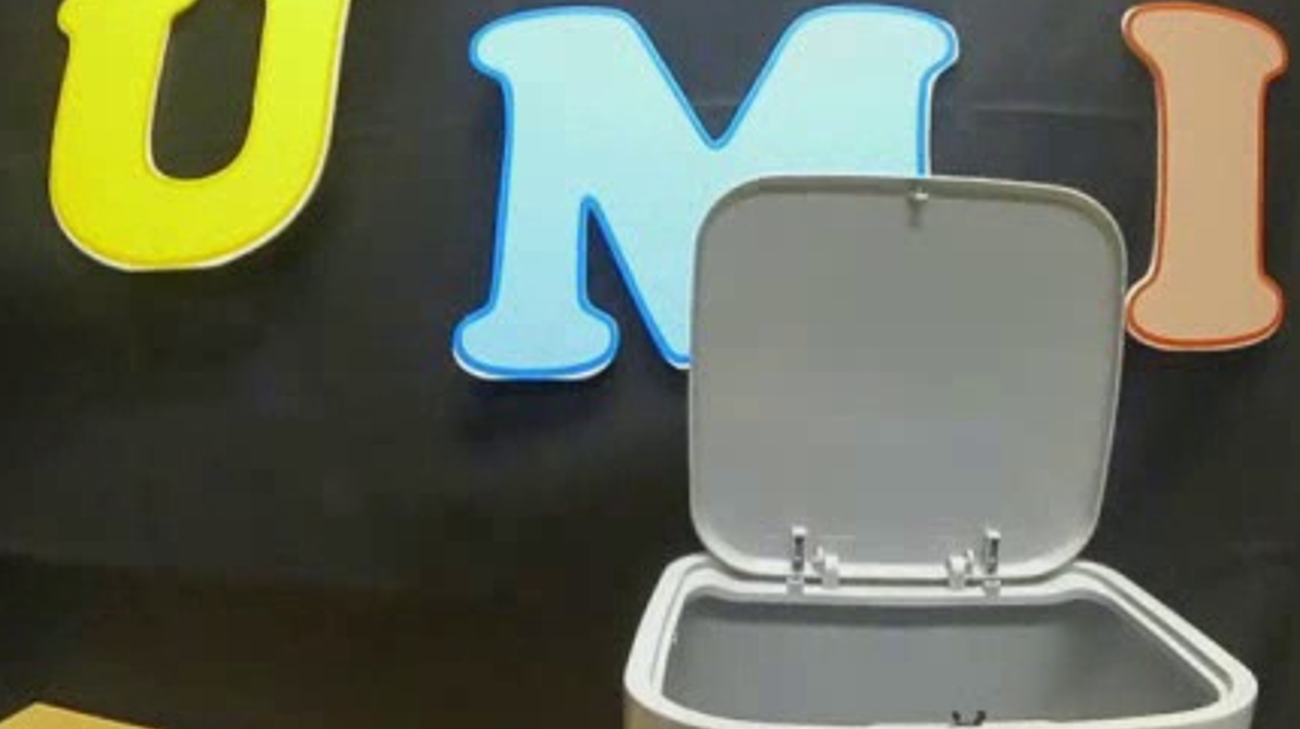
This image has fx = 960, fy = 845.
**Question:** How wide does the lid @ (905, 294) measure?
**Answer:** approx. 19.6 centimetres

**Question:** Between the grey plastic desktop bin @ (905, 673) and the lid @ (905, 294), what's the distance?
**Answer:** approx. 20.7 centimetres

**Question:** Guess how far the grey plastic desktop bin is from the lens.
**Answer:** approx. 45.3 centimetres

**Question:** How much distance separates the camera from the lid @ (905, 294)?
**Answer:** approx. 41.5 centimetres

